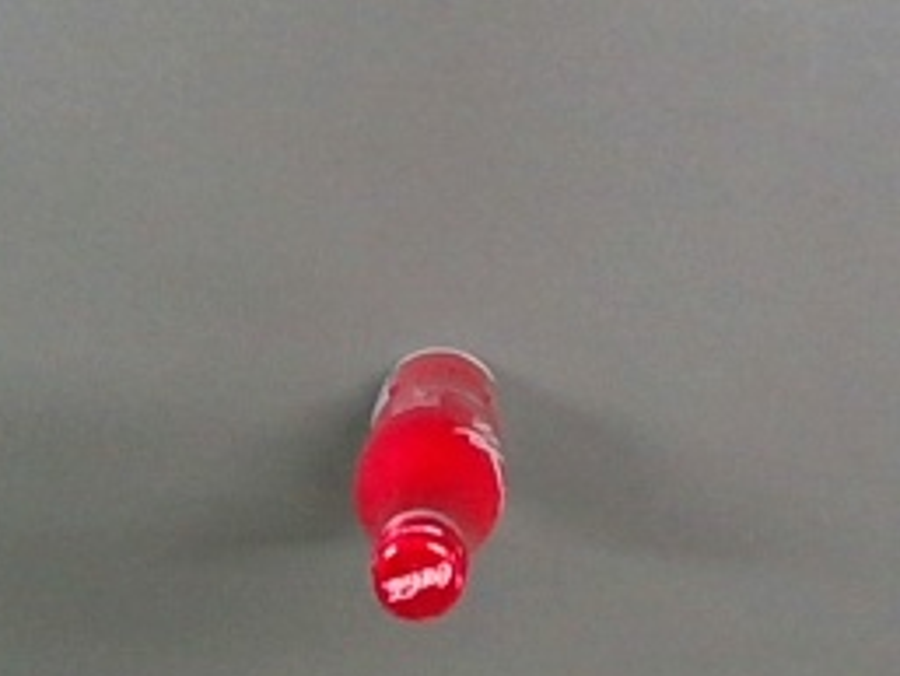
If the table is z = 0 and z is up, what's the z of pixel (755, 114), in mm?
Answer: 0 mm
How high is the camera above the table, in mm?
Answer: 564 mm
